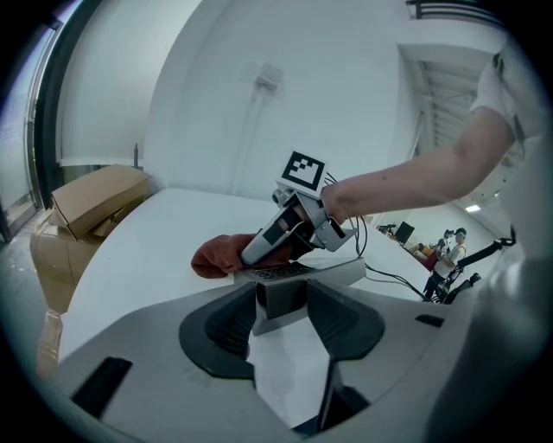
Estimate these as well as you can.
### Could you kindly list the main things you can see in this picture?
I can see a white table, a reddish-brown cloth, a grey box-like object, a person's arm with a handheld device bearing a black-and-white marker, cardboard boxes, cables, and people in the background.

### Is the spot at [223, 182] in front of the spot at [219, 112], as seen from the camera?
No

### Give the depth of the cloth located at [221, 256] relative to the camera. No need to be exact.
About 18 cm

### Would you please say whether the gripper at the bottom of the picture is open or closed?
Open, with its jaws apart.

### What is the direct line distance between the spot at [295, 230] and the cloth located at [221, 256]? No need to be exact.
About 12 cm

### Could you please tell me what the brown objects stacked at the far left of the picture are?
They are cardboard boxes.

